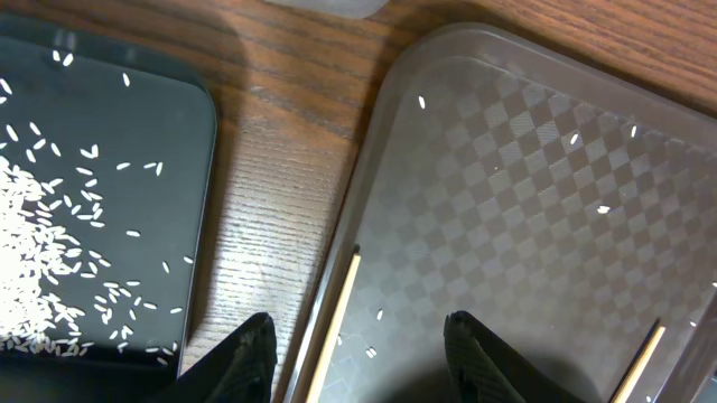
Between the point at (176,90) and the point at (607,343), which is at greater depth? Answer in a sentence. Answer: The point at (607,343), it's more distant.
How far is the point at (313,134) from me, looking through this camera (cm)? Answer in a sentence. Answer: The depth is 19.6cm.
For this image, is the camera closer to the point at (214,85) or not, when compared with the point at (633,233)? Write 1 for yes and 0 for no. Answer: 1
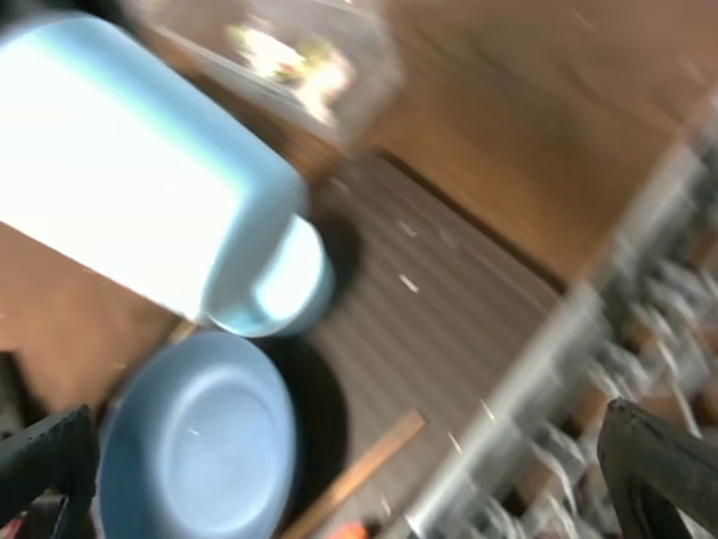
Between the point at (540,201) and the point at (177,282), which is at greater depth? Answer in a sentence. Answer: The point at (540,201), it's more distant.
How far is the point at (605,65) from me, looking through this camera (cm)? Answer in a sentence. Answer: The depth is 42.7cm.
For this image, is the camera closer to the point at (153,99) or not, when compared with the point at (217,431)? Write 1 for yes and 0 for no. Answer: 1
